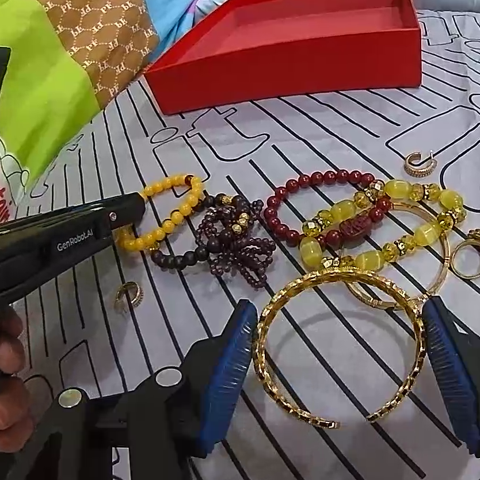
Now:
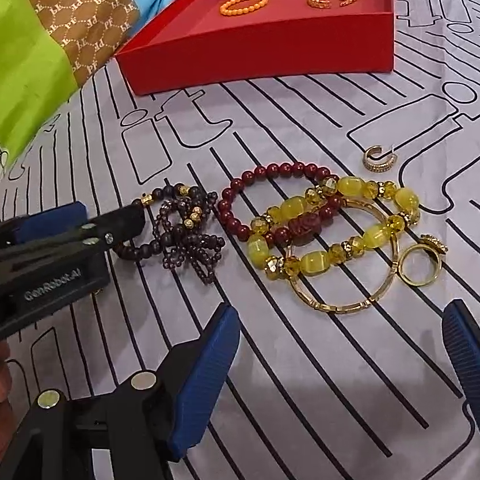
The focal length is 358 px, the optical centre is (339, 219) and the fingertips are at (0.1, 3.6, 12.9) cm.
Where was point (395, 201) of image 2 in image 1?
[439, 202]
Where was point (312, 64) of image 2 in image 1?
[342, 81]
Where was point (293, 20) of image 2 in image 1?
[321, 38]
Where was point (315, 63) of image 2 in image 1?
[345, 80]
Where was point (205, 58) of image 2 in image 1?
[234, 76]
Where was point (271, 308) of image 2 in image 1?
[327, 308]
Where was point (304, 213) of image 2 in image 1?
[354, 215]
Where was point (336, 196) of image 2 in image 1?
[384, 199]
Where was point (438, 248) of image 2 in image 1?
out of view
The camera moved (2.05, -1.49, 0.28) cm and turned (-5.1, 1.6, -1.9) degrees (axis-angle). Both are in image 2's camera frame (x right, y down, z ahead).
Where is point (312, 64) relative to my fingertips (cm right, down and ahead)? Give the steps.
In image 1: (342, 81)
Lens distortion: too large to triangulate
Estimated depth ≈ 25.4 cm
Right of the camera ≈ -2.1 cm
Down from the camera ≈ -11.8 cm
Offset = (right, down, depth) - fingertips = (-2.1, -11.8, 25.4) - (0.1, 3.6, 12.9) = (-2.2, -15.4, 12.5) cm
If I closed now, would that point be between the fingertips? no
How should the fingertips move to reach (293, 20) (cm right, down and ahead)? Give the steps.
In image 1: (321, 38)
Lens distortion: too large to triangulate
Estimated depth ≈ 22.2 cm
Right of the camera ≈ -3.2 cm
Down from the camera ≈ -14.0 cm
Offset = (right, down, depth) - fingertips = (-3.2, -14.0, 22.2) - (0.1, 3.6, 12.9) = (-3.3, -17.6, 9.3) cm
If I closed now, would that point be between the fingertips? no
